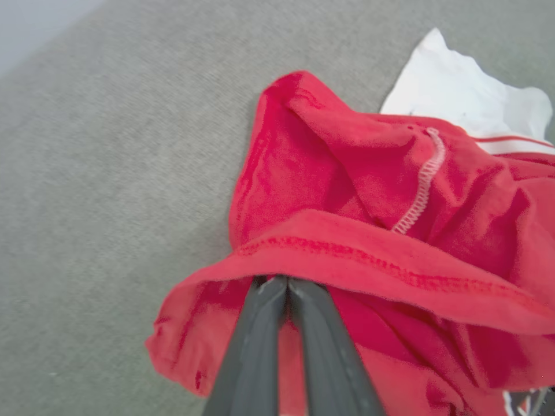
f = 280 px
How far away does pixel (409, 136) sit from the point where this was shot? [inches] 6.0
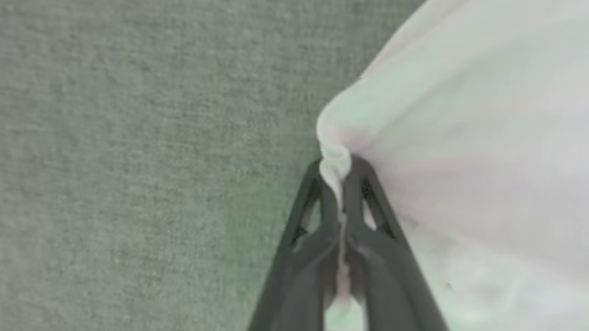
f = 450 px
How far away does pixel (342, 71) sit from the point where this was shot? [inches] 3.4
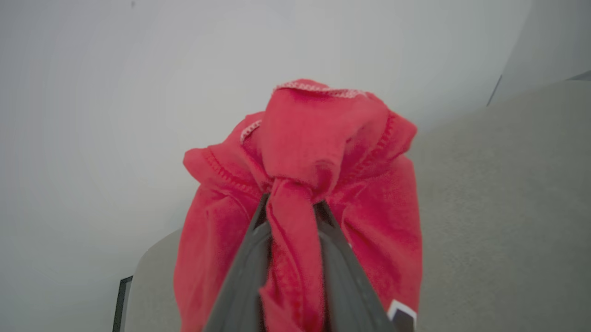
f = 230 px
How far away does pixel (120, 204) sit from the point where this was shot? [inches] 20.2
